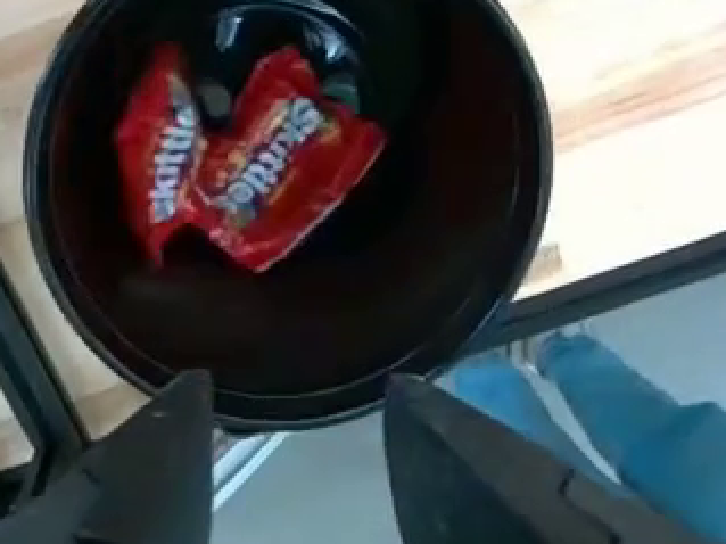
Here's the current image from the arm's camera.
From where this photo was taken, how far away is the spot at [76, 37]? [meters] About 0.177m from the camera.
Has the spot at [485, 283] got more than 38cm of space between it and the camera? No
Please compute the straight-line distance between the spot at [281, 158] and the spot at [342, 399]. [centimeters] That's roughly 9.8cm.
